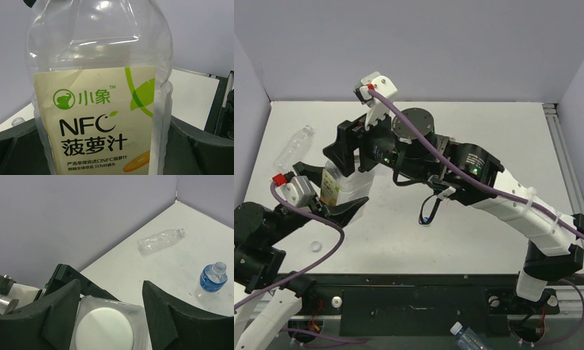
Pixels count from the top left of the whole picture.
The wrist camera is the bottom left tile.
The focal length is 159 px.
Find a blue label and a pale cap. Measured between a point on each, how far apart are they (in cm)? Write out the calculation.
Blue label: at (212, 280), depth ≈ 42.7 cm
Pale cap: at (219, 267), depth ≈ 39.9 cm
Difference in the image plane ≈ 3.9 cm
Depth difference = 42.7 - 39.9 = 2.8 cm
Total distance = √(difference in the image plane² + depth difference²) = √(3.9² + 2.8²) = 4.8 cm
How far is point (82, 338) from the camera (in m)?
0.102
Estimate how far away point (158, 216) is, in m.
0.828
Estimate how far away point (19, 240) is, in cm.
51.1
